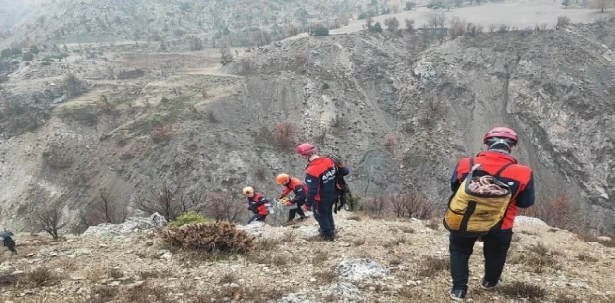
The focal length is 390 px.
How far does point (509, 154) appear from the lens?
15.5ft

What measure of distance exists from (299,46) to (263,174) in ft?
76.1

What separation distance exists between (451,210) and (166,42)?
8149cm

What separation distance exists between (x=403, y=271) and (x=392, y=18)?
62.6m

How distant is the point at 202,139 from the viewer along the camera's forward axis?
3328 cm

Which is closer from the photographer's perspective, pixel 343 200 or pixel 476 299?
pixel 476 299

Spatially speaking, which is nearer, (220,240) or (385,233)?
(220,240)

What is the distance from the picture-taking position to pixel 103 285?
219 inches

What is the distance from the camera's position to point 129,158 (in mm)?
32312

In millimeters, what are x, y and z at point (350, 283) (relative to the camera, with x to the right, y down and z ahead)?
(629, 1947, 5777)

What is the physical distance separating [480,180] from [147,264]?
540 centimetres

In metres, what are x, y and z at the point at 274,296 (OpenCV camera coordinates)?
(-0.45, 1.95, 5.23)

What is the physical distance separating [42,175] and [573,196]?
4583 cm

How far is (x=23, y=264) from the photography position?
261 inches

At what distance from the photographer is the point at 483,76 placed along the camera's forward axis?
44.9 meters

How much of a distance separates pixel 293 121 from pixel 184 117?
414 inches

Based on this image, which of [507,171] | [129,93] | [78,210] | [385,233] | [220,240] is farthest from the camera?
[129,93]

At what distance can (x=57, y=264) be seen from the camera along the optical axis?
6.55 m

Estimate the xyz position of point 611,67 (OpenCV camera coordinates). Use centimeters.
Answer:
(3241, -890, 4159)

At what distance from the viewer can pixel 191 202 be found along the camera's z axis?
27.2 meters

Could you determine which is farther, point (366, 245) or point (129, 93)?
point (129, 93)

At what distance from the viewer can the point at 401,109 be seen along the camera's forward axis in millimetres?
43031

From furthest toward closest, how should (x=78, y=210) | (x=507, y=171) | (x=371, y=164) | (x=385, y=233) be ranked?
(x=371, y=164), (x=78, y=210), (x=385, y=233), (x=507, y=171)
